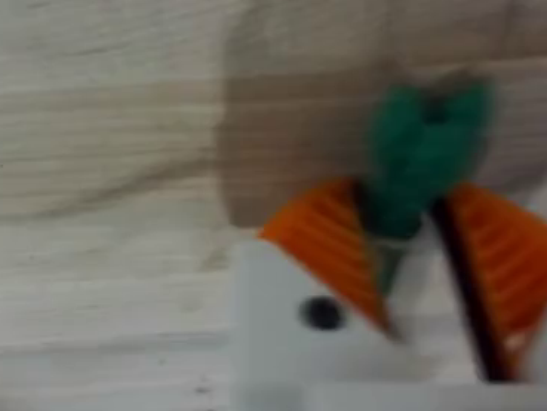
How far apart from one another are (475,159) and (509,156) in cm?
1.2

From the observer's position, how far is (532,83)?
16.4 cm

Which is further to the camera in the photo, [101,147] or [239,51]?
[101,147]

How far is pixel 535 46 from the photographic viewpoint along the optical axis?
15.5cm

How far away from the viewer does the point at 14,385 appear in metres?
0.277

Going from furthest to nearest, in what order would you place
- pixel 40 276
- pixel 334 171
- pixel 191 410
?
pixel 191 410, pixel 40 276, pixel 334 171

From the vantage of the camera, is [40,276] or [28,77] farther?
[40,276]

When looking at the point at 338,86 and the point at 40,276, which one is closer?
the point at 338,86

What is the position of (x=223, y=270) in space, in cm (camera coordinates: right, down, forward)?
(-2.1, 2.7, 22.0)

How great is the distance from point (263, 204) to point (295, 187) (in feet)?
0.045

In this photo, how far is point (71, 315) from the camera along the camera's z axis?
23.8 cm

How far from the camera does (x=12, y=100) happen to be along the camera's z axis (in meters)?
0.156

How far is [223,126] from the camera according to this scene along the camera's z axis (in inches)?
6.64

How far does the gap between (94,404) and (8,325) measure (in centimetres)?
8.2

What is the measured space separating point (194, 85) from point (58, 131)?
4.6 cm

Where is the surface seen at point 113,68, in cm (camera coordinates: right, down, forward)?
(-4.5, -3.9, 15.1)

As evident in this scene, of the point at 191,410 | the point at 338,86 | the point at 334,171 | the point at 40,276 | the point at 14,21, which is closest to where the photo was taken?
the point at 14,21

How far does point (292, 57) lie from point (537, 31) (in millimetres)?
68

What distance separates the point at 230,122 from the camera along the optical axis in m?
0.167

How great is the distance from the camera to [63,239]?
0.662 feet

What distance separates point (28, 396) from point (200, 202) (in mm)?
176

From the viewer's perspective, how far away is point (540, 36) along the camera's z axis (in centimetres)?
15.2

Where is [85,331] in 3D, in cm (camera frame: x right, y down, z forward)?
(-8.7, 5.8, 24.8)
